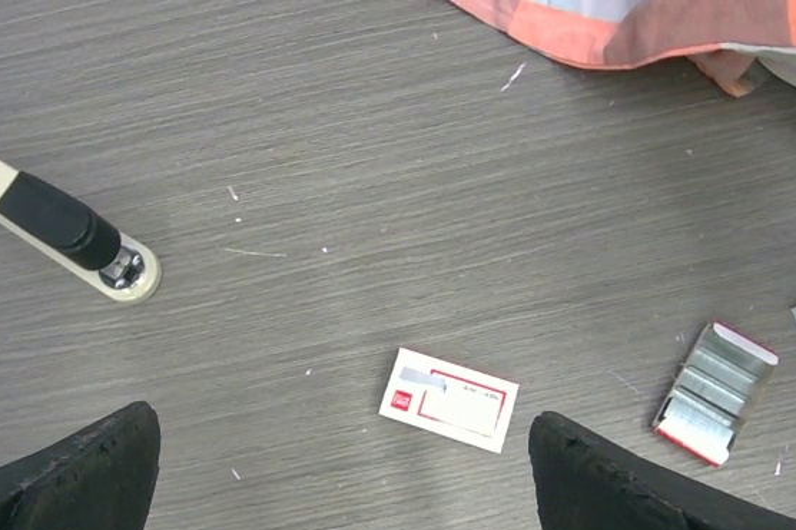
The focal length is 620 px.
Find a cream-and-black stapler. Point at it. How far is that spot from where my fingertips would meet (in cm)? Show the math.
Where the fingertips would meet: pixel (340, 422), depth: about 14.9 cm
Cream-and-black stapler: pixel (32, 208), depth: about 31.0 cm
Forward = object depth - fingertip depth = 31.0 - 14.9 = 16.1 cm
Right of the fingertips: about -15.8 cm
Down from the fingertips: about -8.8 cm
Distance = sqrt(forward^2 + right^2 + down^2) = sqrt(16.1^2 + (-15.8)^2 + (-8.8)^2) = 24.2 cm
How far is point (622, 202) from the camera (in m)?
0.36
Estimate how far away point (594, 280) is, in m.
0.35
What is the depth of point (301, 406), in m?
0.35
